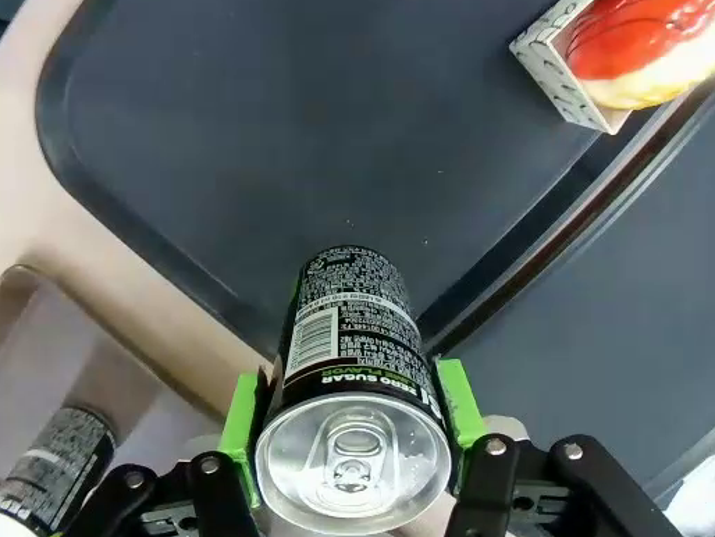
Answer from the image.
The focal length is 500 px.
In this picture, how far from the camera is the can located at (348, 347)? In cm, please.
It's about 13.4 cm away.
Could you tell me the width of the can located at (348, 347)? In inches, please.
Maybe 1.8 in.
